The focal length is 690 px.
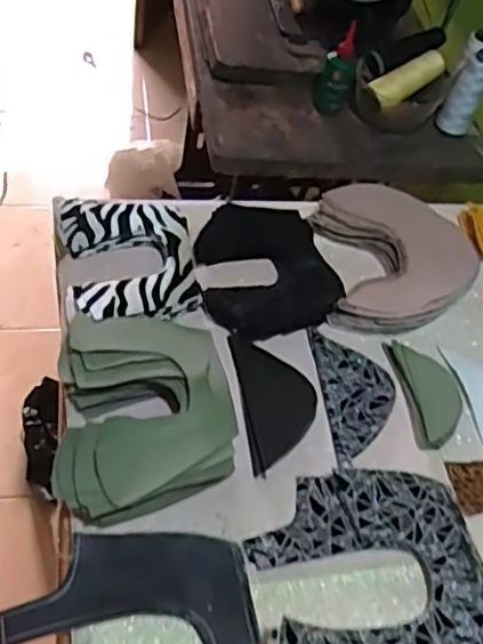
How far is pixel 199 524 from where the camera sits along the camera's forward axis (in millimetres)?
559

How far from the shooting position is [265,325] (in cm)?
68.4

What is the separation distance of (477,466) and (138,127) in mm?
1639

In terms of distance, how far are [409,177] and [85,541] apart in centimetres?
62.8

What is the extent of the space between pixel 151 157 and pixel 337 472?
3.970ft

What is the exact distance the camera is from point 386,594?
0.545 m

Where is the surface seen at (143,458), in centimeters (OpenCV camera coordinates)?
(-7.8, 10.8, 54.3)

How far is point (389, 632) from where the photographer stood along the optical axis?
20.43 inches

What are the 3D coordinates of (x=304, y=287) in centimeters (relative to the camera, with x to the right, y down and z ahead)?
(6.3, -3.5, 70.2)

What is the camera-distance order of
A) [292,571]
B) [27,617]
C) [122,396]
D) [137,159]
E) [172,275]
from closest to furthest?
[27,617]
[292,571]
[122,396]
[172,275]
[137,159]

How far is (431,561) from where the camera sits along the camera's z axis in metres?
0.559

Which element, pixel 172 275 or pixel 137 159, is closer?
pixel 172 275

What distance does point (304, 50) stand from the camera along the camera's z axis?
1.009m

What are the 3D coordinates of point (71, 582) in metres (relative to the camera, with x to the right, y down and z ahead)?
(-0.124, 0.190, 0.496)

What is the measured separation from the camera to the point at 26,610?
482mm

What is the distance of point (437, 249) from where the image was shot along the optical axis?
76.8cm

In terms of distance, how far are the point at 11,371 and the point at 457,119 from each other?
99.9 cm

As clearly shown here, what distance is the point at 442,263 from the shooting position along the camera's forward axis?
0.761 meters

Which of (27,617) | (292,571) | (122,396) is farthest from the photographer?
(122,396)

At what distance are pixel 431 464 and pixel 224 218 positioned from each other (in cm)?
32.8

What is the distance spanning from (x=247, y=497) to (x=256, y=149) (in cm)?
47.3

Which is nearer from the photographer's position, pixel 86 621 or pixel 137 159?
pixel 86 621

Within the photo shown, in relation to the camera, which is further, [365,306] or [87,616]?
[365,306]
